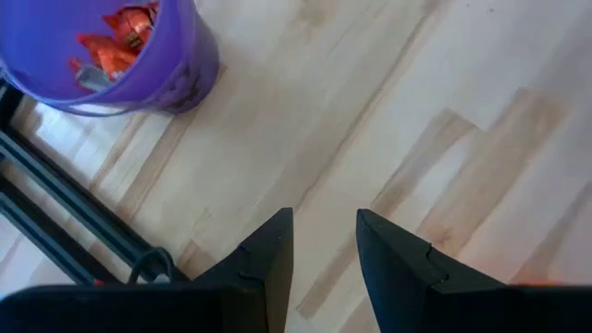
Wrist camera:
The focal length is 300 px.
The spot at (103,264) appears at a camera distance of 327 millimetres.
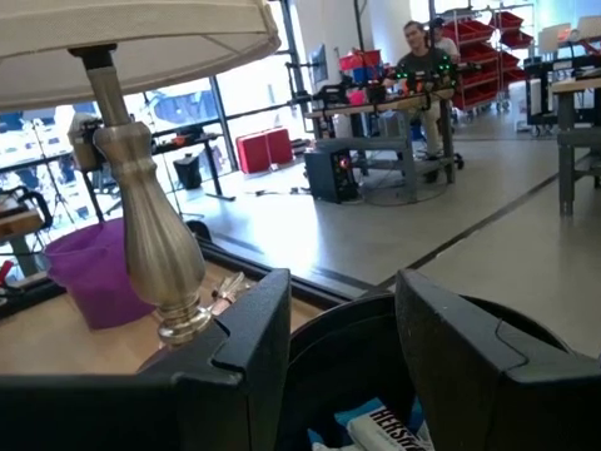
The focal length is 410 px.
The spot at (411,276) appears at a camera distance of 98 millimetres.
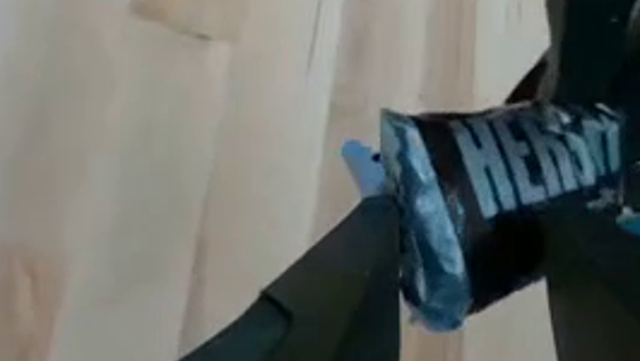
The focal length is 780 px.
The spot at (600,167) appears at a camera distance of 117 millimetres.
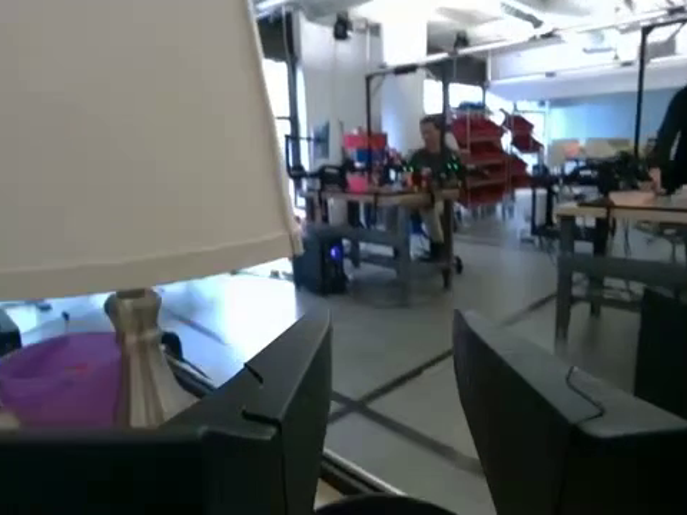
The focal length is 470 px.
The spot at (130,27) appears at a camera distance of 251 millimetres.
